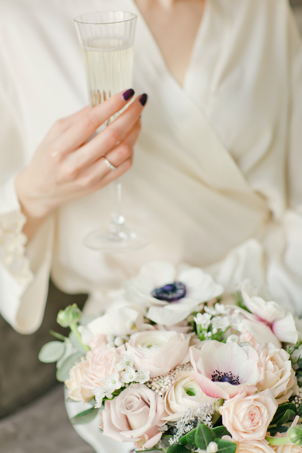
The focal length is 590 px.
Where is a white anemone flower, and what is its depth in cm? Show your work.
Location: (171, 291)
Endpoints: (126, 292), (223, 289)
Apparent span = sqrt((223 - 126)^2 + (292 - 289)^2) = 97 px
Physical span ≈ 8.3 cm
Depth = focal length * physical span / apparent span = 590 * 8.3 / 97 = 50.5 cm
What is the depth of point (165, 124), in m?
0.626
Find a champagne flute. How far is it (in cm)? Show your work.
Location: (103, 85)
Endpoints: (105, 12), (117, 250)
Apparent span = sqrt((117 - 105)^2 + (250 - 12)^2) = 238 px
Physical span ≈ 20.2 cm
Depth = focal length * physical span / apparent span = 590 * 20.2 / 238 = 50.1 cm
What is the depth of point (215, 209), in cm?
67.4
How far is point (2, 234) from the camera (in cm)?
59.9
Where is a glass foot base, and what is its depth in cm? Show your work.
Location: (118, 239)
Endpoints: (83, 241), (152, 238)
Apparent span = sqrt((152 - 83)^2 + (241 - 238)^2) = 69 px
Physical span ≈ 7.0 cm
Depth = focal length * physical span / apparent span = 590 * 7.0 / 69 = 59.9 cm
